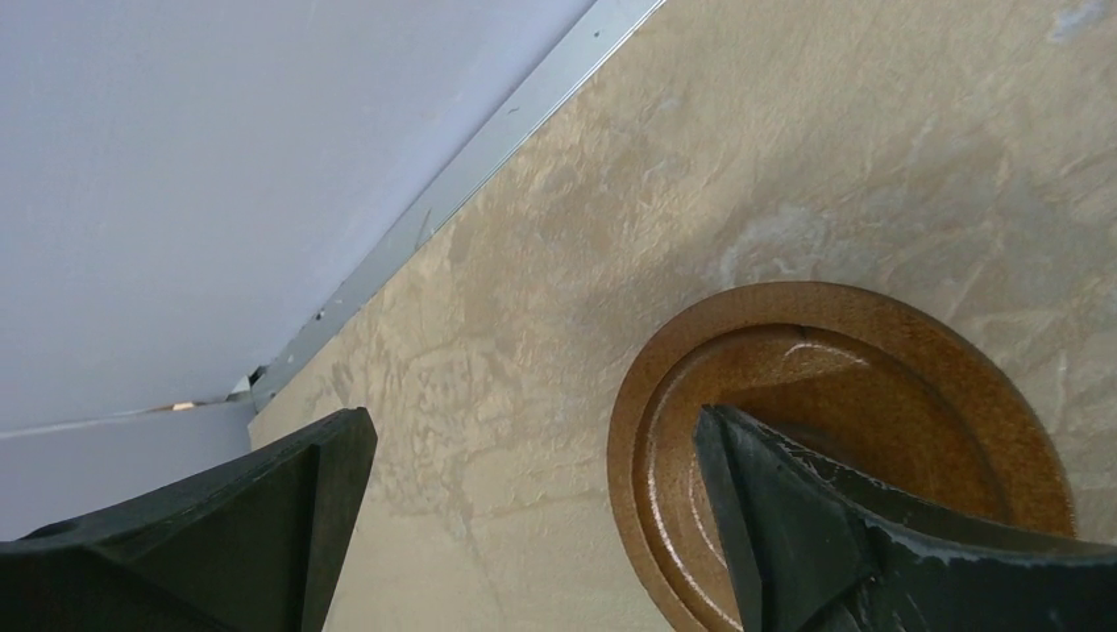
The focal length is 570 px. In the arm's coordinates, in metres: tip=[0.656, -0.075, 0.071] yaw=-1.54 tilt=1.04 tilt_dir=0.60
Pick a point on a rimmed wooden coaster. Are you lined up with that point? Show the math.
Rimmed wooden coaster: at (831, 361)
Spot straight below the gripper: (613, 402)
Offset right in the image ≈ 0.063 m
Offset up in the image ≈ 0.016 m
Image right, in the arm's axes = (cos(yaw), sin(yaw)) = (cos(-1.54), sin(-1.54)) = (0.031, -1.000)
Image up, in the arm's axes = (-sin(yaw), cos(yaw)) = (1.000, 0.031)
Move = offset right × image right + offset up × image up = 0.063 × (0.031, -1.000) + 0.016 × (1.000, 0.031) = (0.018, -0.063) m
Goal = tip + move = (0.656, -0.075) + (0.018, -0.063) = (0.674, -0.138) m
Length of the move = √(0.018² + (-0.063)²) = 0.066 m
Lined up (within 0.02 m)? 0.066 ≥ 0.02, so no
